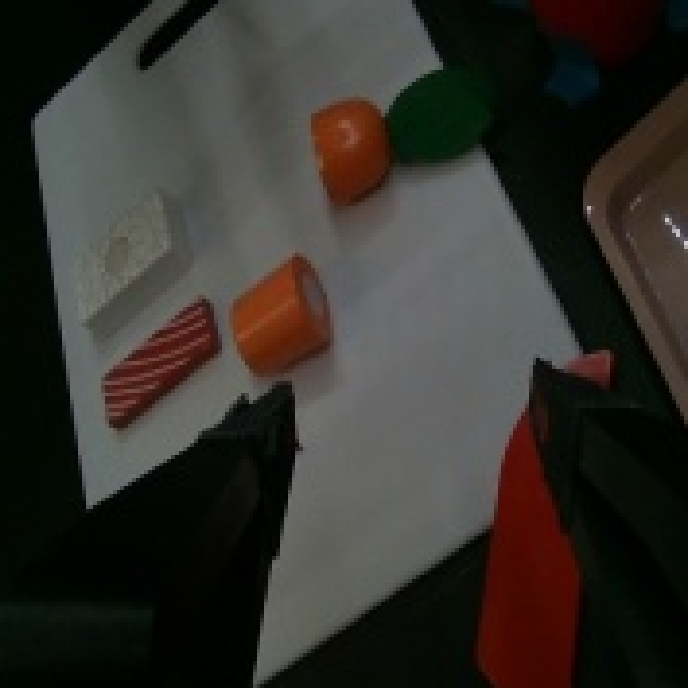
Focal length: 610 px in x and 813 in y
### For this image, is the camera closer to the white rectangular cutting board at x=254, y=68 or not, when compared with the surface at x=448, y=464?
No

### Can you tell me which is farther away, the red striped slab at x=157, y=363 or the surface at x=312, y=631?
The red striped slab at x=157, y=363

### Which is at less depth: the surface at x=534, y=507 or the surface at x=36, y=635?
The surface at x=36, y=635

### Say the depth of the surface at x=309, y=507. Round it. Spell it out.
Twelve inches

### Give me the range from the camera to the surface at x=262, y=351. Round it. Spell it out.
Twelve inches

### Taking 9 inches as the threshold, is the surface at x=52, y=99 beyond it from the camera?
Yes

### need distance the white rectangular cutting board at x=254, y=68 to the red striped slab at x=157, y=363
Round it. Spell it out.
Six inches

